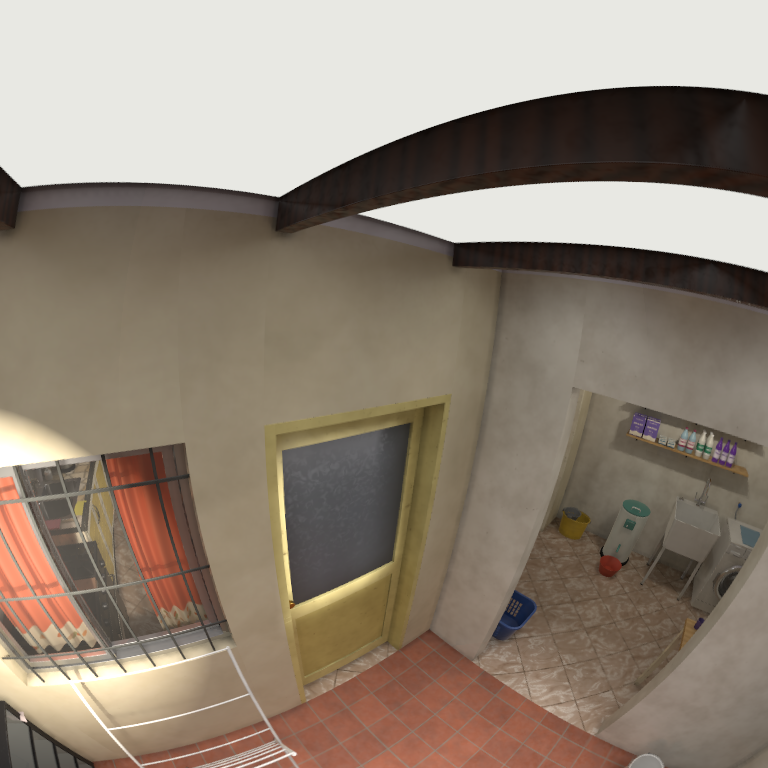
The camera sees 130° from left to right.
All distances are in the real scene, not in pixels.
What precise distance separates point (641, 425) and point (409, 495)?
8.933 ft

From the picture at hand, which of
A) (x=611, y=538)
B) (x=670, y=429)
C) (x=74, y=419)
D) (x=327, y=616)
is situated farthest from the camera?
(x=611, y=538)

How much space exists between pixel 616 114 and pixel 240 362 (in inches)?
36.25

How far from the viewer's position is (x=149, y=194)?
572mm

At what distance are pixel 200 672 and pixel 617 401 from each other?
13.608 feet

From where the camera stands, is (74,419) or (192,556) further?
(192,556)

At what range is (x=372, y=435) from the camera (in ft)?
4.652

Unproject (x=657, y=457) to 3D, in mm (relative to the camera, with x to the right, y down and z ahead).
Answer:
(2952, 793, 2744)

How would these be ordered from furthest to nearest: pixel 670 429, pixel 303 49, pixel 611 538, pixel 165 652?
pixel 611 538 > pixel 670 429 > pixel 165 652 > pixel 303 49

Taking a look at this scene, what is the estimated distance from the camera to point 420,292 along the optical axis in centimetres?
121.7

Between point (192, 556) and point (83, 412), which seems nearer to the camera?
point (83, 412)

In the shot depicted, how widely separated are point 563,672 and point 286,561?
2283 millimetres

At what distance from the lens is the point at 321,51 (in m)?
0.226

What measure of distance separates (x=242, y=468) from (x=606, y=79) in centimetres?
112.7

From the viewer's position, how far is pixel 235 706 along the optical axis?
107.4 centimetres

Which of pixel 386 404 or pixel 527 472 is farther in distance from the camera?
pixel 527 472

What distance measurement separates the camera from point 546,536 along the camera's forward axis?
3.350m

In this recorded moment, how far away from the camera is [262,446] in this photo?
95.0cm

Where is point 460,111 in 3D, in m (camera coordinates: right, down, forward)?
(0.101, -0.360, 0.336)

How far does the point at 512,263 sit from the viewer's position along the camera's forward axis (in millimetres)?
1090

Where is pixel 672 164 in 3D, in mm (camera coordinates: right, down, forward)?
(267, -203, 182)

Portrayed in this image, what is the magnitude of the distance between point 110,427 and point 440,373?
1203 millimetres

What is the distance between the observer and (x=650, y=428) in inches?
104.52
